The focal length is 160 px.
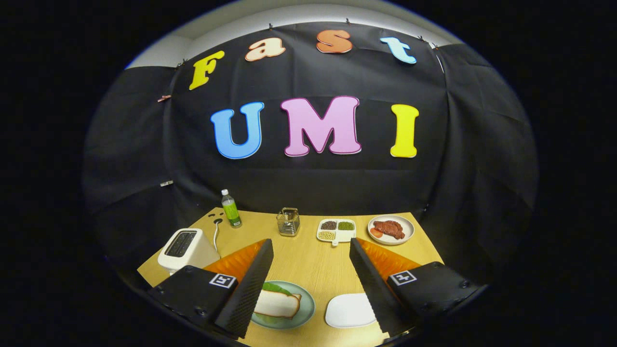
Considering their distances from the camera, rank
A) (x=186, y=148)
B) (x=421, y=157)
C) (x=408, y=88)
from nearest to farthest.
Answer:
(x=408, y=88) < (x=421, y=157) < (x=186, y=148)

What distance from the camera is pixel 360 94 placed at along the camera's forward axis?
59.9 centimetres

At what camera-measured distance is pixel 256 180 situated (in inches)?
32.09

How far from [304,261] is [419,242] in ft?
1.460

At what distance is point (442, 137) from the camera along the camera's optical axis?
0.614m

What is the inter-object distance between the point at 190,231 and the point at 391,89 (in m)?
1.058

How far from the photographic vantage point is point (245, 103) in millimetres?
669

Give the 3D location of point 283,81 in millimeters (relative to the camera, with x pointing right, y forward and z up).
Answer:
(-139, 610, 539)

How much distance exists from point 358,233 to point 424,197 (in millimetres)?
509

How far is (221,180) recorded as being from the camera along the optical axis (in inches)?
33.36

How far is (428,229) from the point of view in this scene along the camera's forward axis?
2.604 ft

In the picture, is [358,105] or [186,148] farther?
[186,148]

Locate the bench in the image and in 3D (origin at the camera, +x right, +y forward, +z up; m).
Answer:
(303, 260), at (-0.032, 0.482, -0.319)

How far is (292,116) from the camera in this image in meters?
0.670

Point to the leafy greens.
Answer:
(275,288)

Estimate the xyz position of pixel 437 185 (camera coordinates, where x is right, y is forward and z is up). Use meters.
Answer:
(0.747, 0.731, -0.038)

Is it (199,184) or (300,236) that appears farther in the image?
(199,184)

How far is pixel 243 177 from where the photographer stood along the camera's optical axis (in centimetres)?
81.9

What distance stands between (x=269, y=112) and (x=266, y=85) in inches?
6.94
